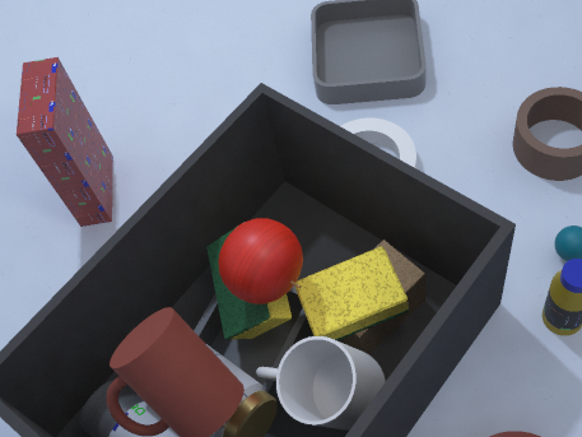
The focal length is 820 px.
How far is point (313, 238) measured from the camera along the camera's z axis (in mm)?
941

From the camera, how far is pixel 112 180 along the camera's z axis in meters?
1.024

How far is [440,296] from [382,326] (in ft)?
0.283

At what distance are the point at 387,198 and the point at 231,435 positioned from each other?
281 mm

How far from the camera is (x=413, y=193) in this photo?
0.791 m

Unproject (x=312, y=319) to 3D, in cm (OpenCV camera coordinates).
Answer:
(2.1, 9.6, 78.7)

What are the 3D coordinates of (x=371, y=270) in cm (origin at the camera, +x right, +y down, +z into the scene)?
(7.8, 5.1, 79.8)

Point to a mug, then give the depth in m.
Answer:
(325, 382), 0.813 m

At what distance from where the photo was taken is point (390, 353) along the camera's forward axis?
85.9cm

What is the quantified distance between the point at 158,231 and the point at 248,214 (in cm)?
15.9

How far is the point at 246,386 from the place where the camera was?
74.5 centimetres

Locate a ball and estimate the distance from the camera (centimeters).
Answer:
(573, 243), 85.6 centimeters

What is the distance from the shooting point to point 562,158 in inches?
35.48

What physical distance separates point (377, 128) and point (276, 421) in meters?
0.364

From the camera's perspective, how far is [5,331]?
937 mm

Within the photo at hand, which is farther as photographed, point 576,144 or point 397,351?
point 576,144

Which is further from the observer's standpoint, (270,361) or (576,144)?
(576,144)

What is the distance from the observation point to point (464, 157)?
97.3cm

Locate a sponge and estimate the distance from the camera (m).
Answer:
(352, 296), 0.790 m
